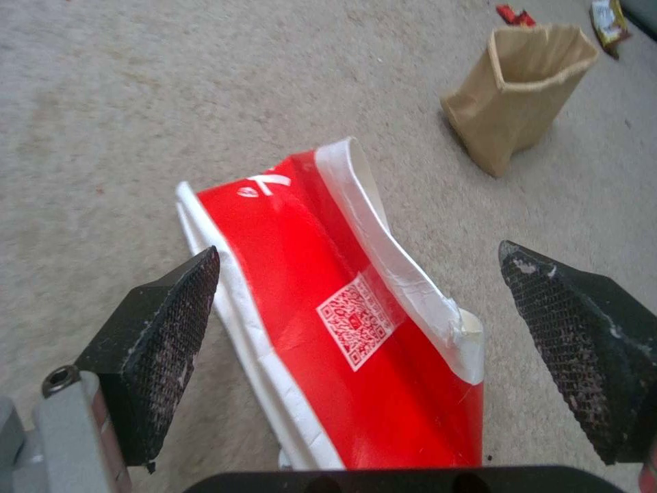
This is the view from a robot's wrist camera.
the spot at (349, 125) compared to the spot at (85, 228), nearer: the spot at (85, 228)
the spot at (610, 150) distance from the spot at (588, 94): 102 mm
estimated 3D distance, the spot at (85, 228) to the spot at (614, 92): 729 mm
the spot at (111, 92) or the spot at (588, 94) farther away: the spot at (588, 94)
